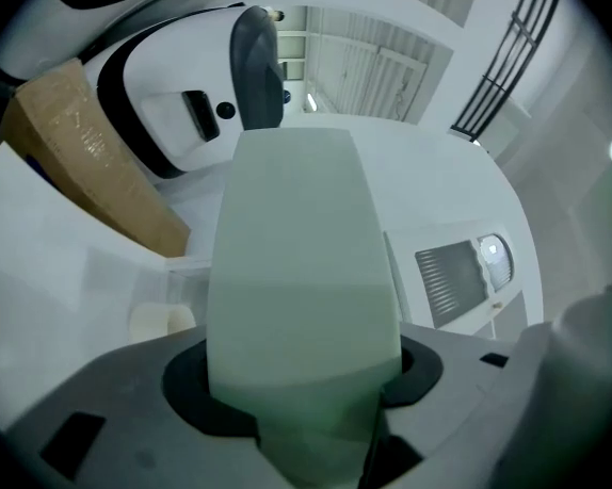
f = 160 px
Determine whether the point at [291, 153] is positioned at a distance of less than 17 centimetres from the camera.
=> Yes.
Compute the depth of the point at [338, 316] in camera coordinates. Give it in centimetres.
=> Around 6.5 centimetres.
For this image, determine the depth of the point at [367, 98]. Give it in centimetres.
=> It's 180.4 centimetres away.
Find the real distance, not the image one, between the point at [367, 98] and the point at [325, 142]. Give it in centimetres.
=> 285.9 centimetres
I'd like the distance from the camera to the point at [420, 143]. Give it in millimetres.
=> Somewhere near 948 millimetres.
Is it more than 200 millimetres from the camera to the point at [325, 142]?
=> No.
